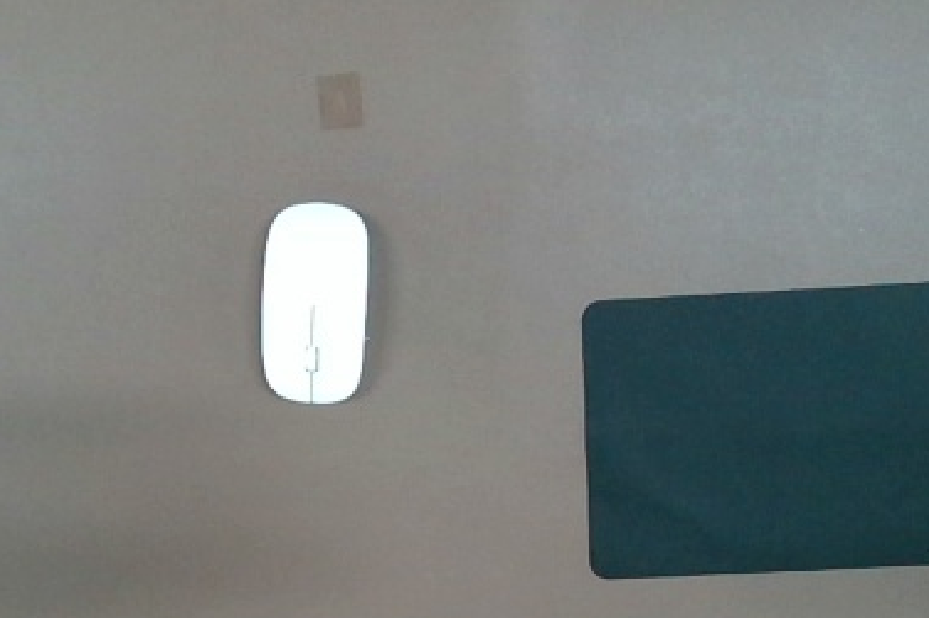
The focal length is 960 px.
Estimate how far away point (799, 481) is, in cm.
54.6
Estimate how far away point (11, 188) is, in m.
0.549
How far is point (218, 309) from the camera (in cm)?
55.3
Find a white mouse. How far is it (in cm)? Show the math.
Location: (316, 244)
Opposite edges: (309, 403), (318, 203)
Size in the image = √((318 - 309)² + (403 - 203)²) = 200 px
Actual size ≈ 11.3 cm
Distance from the camera = focal length × actual size / size in the image = 960 × 11.3 / 200 = 54.2 cm
